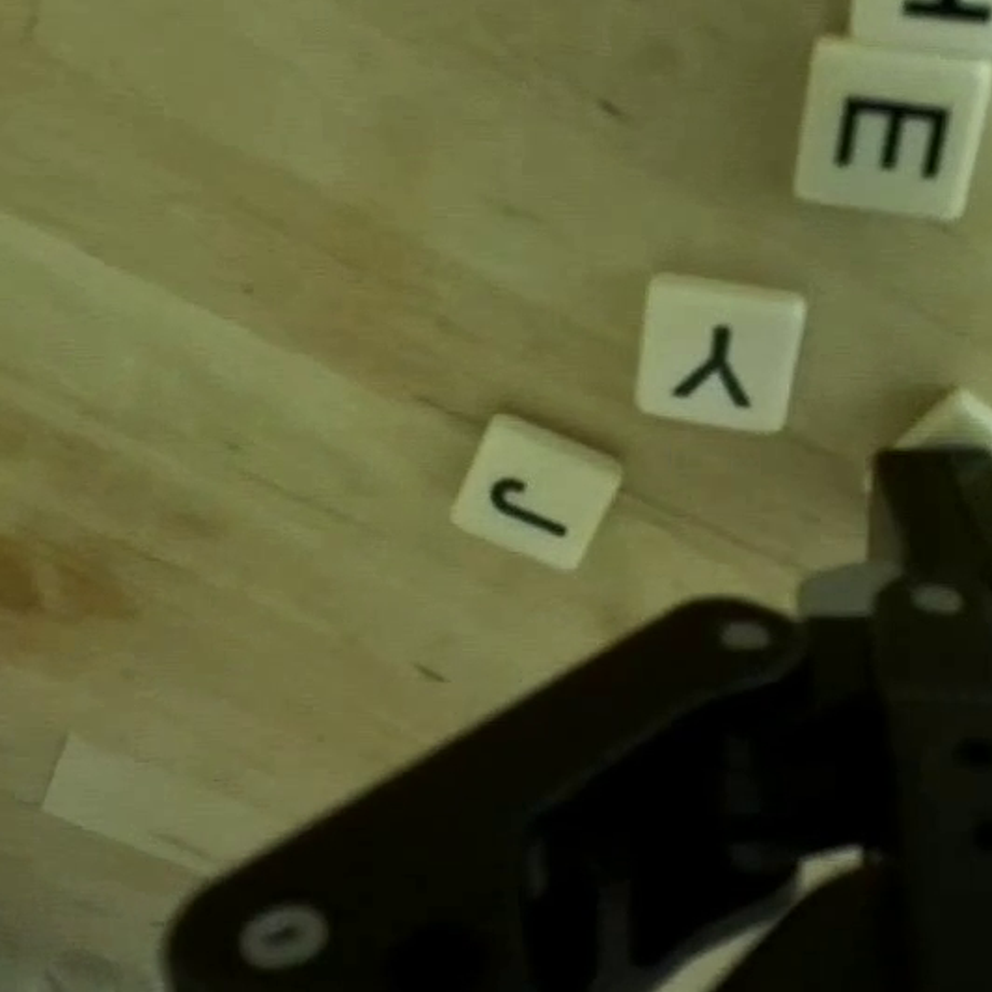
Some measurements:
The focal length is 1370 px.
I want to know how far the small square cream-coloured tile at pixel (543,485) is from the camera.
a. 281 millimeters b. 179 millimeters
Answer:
b. 179 millimeters
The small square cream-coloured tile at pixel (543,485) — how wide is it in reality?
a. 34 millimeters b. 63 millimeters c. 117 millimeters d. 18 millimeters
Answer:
d. 18 millimeters
